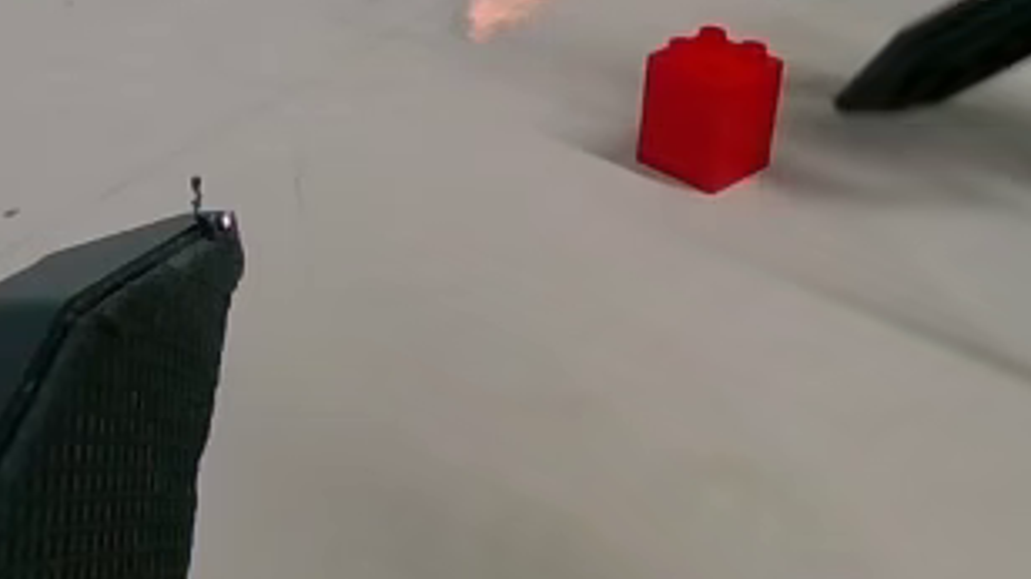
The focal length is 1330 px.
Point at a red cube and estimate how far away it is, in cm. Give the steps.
Position in the image: (711, 108)
Opposite edges: (697, 188), (719, 29)
Size in the image = sqrt((719 - 697)^2 + (188 - 29)^2) = 161 px
Physical size: about 4.9 cm
Depth = focal length * physical size / size in the image = 1330 * 4.9 / 161 = 40.5 cm
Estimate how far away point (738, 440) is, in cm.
29.6
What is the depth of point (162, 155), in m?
0.403
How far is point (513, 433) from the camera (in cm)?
29.3
